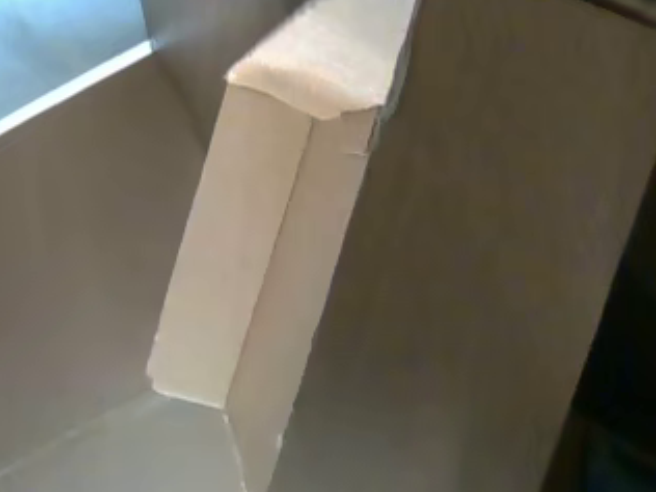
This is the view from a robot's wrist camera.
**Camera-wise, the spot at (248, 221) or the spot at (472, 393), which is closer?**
The spot at (472, 393).

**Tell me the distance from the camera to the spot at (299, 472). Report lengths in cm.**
Approx. 8.4 cm.

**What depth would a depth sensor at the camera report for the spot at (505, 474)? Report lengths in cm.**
Approx. 9.3 cm.

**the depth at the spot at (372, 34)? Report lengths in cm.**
Approx. 12.9 cm.

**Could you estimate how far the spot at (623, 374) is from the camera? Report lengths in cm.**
Approx. 16.9 cm.

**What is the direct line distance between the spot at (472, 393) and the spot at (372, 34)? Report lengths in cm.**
Approx. 7.2 cm.

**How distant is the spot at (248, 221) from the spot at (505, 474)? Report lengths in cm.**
Approx. 18.9 cm.

